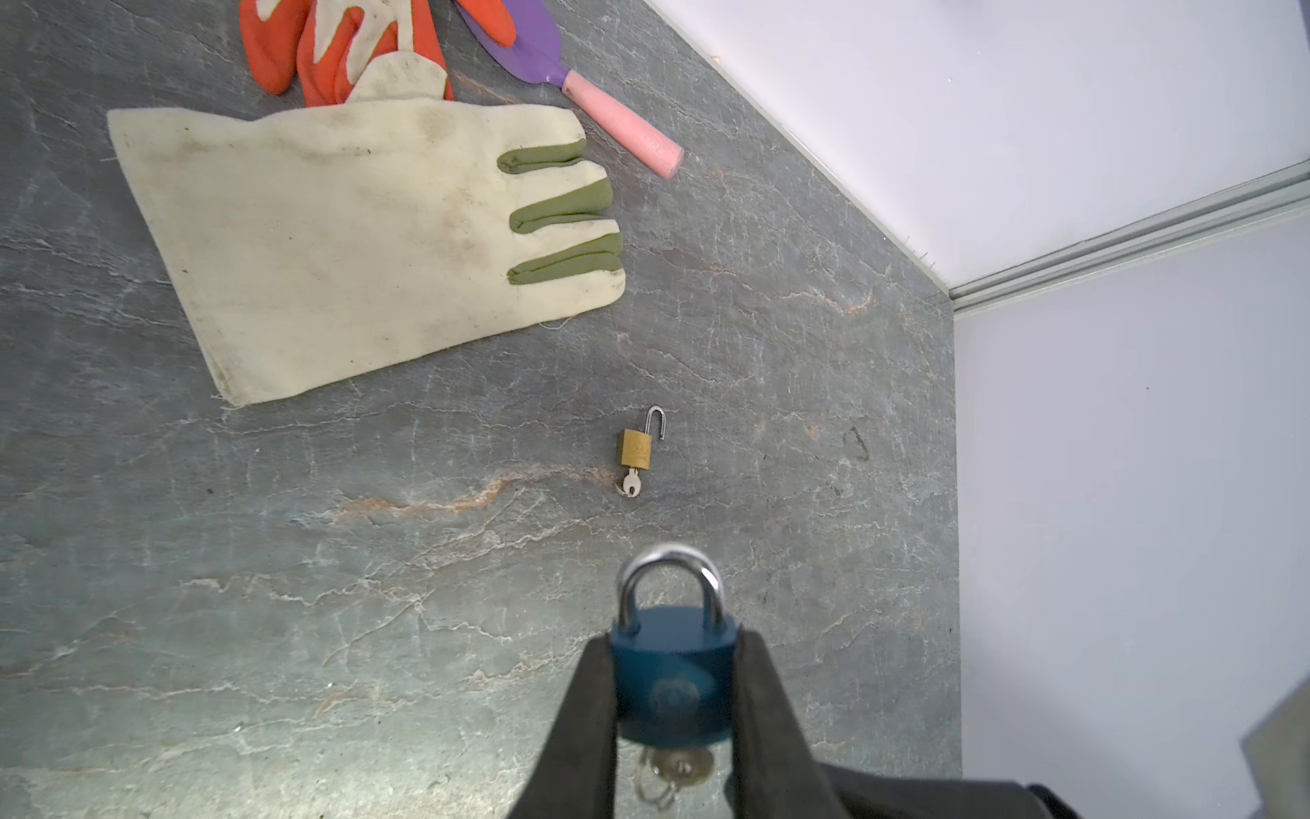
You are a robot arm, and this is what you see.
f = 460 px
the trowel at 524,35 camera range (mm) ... 338
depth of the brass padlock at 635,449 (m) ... 0.334
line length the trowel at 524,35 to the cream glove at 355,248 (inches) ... 8.0
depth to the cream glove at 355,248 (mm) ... 254
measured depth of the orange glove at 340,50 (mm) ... 256
